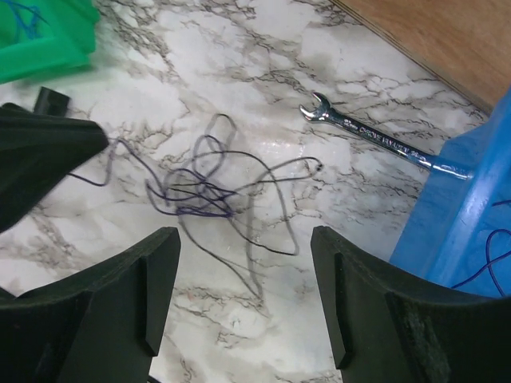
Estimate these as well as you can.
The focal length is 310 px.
- Which side of the blue bin at (455, 219) are the jaws on in the picture, left or right?
- left
- Is the gripper to the left or right of the wrench at (323, 113) in the image?
- left
- Is a 10 in forward movement of the gripper going to overshoot the wrench at (323, 113) with the fingertips?
- yes
- Relative to the wrench at (323, 113), is the blue bin at (455, 219) up or down in the image?
- down
- If the blue bin at (455, 219) is the reference, is the wrench at (323, 113) closer to the camera or farther away?
- farther
